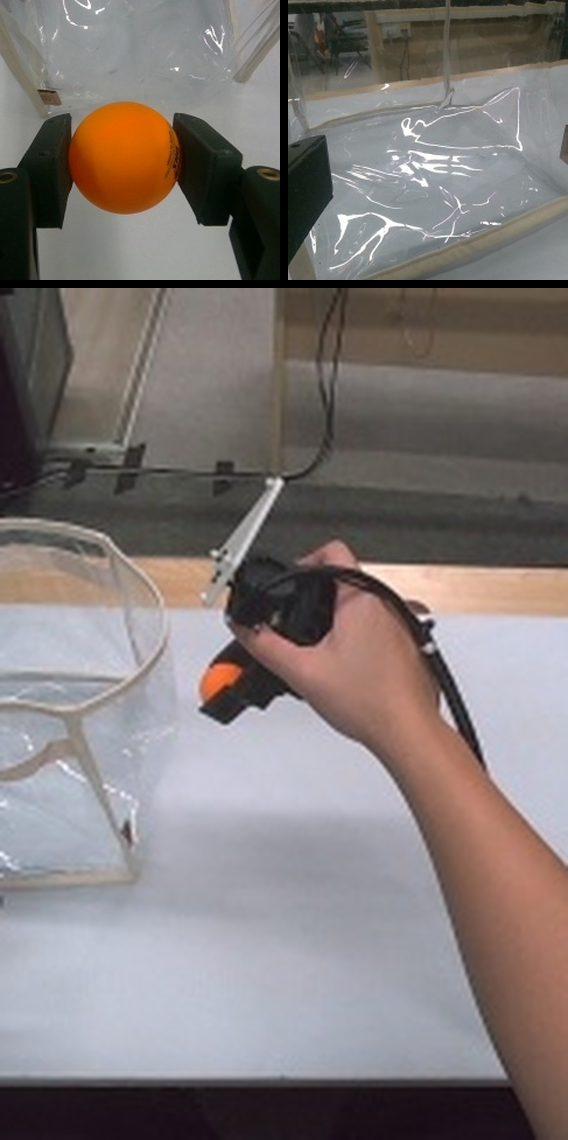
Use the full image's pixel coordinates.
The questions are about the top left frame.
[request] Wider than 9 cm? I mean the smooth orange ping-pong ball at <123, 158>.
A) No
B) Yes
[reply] A
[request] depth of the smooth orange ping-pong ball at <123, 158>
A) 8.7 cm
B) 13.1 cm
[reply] A
